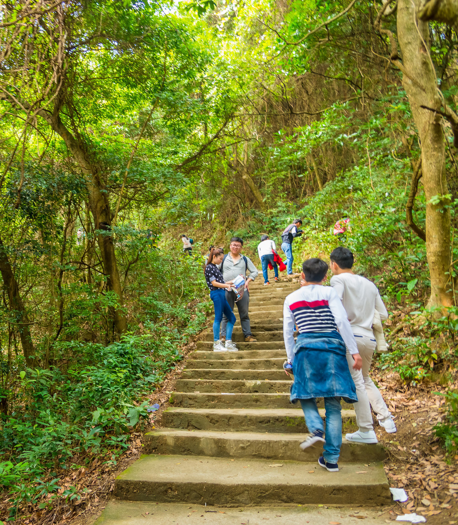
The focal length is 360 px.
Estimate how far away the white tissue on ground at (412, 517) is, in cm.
250.6
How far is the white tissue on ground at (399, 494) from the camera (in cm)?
279.8
